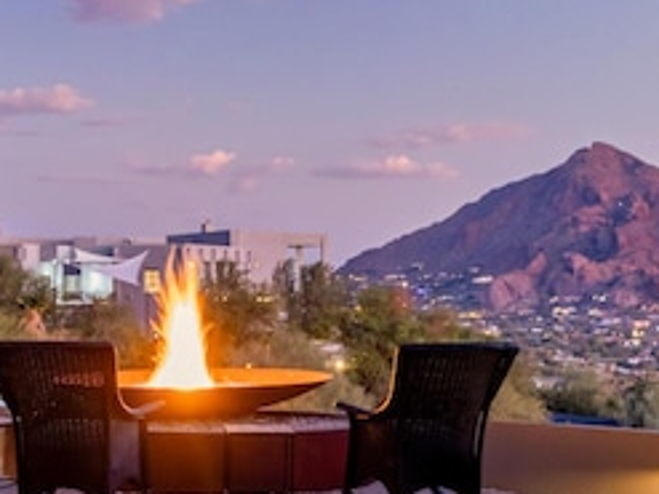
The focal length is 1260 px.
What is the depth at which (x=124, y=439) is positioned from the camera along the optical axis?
20.9 feet

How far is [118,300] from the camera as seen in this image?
875 inches

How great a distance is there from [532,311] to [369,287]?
2.25 m

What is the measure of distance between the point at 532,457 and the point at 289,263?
1132 centimetres

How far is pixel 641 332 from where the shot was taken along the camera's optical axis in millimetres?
14341

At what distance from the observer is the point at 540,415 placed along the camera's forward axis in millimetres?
11943

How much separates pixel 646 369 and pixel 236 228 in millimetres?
20308

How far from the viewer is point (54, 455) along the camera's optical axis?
6180mm

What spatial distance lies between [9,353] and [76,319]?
13678mm

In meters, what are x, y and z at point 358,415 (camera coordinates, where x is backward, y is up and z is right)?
(-6.82, -0.91, 0.15)

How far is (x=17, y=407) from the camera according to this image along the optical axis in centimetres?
619

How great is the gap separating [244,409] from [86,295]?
19.4 metres

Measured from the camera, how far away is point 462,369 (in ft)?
21.3

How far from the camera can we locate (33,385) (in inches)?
240

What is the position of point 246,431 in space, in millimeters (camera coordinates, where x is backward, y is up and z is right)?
(-7066, -1039, -468)

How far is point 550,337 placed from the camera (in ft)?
48.2

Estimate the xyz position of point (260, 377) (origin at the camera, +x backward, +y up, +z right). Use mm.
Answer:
(-8565, -892, -476)
